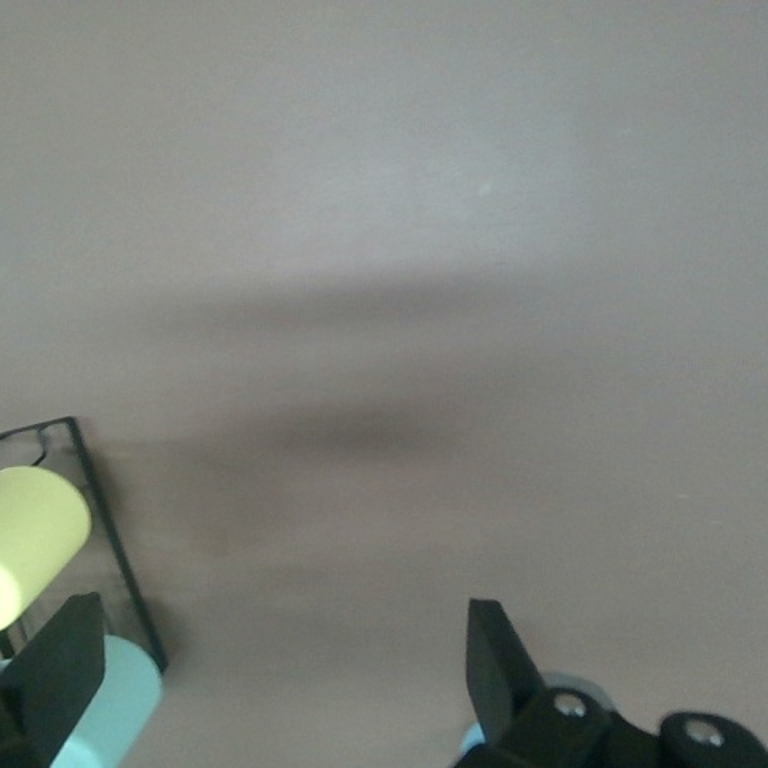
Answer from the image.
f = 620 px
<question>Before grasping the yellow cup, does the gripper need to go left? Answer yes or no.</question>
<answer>Yes</answer>
